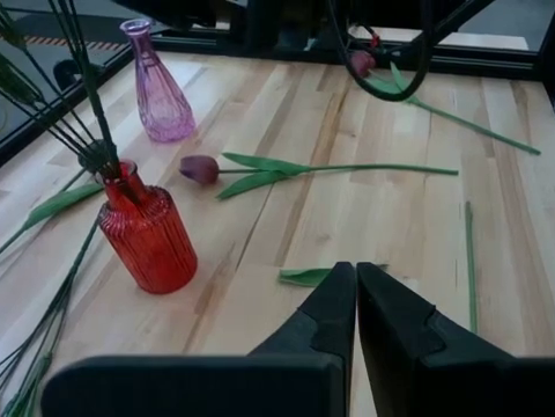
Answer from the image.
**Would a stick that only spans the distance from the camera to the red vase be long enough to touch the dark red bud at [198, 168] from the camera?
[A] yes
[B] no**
[B] no

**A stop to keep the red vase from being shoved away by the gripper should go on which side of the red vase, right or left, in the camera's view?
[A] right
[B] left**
[B] left

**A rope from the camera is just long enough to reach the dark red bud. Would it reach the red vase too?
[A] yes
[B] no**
[A] yes

